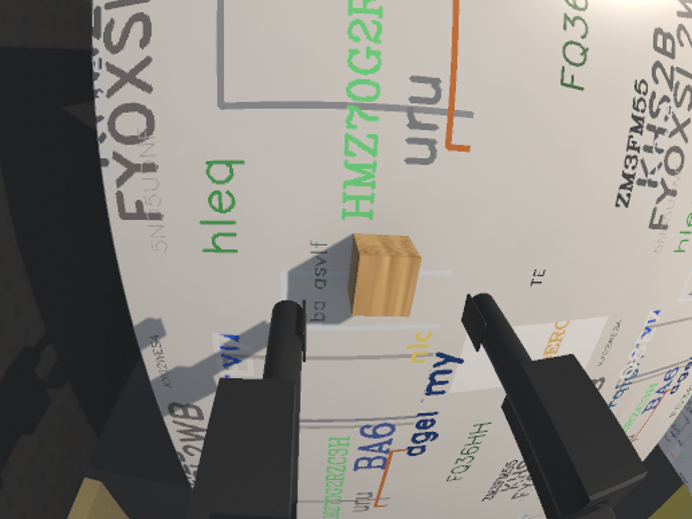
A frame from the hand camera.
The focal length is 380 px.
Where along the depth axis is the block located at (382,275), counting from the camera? Roughly 0.194 m.
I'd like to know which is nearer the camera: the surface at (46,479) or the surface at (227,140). The surface at (227,140).
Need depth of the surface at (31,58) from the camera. Roughly 0.402 m.
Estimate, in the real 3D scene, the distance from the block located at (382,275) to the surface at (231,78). Roughly 0.127 m.
